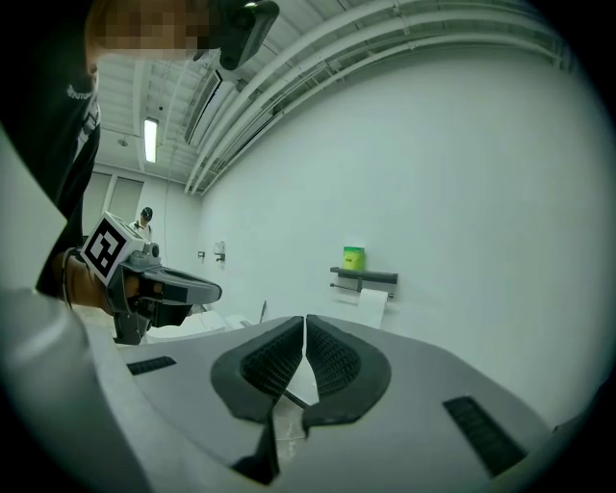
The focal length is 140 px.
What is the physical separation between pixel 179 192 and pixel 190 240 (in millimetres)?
1334

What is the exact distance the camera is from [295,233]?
967mm

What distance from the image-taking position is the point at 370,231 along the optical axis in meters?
0.654

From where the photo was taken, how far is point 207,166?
2053 mm

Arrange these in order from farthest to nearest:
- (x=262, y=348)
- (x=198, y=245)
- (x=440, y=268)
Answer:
(x=198, y=245)
(x=440, y=268)
(x=262, y=348)

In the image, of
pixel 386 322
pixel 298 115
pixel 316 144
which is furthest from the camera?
pixel 298 115

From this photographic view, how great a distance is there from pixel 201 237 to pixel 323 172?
3.185 m

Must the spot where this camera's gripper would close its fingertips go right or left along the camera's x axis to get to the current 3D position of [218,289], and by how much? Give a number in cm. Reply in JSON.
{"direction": "left", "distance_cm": 11.7}

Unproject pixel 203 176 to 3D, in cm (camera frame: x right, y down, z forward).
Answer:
(-205.9, -135.1, 241.0)

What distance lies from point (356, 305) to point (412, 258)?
336mm

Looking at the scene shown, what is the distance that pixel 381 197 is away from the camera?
629mm

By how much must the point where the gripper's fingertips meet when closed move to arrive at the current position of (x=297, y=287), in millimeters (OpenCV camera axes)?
(-44, 228, 798)

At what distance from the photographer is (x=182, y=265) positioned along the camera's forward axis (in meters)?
2.809

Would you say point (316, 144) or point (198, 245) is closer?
point (316, 144)

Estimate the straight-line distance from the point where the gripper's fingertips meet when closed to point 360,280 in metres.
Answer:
0.536

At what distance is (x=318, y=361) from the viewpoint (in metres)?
0.082

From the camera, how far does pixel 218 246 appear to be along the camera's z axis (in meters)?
1.773

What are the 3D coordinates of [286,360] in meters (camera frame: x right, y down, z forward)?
(-0.012, 0.074, 0.077)

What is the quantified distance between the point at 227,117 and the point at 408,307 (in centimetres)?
218.0

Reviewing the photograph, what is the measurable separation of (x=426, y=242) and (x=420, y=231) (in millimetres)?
52

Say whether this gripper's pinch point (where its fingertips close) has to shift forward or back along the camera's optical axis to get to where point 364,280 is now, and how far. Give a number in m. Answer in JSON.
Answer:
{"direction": "forward", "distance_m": 0.537}

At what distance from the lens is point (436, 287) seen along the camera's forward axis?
444mm

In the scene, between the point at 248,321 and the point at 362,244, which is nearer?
the point at 362,244

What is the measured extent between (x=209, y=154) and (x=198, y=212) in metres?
1.950

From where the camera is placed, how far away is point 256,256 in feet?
4.106

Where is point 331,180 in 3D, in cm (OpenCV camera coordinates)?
(15.5, -38.1, 82.5)

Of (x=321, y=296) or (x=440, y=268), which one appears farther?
(x=321, y=296)
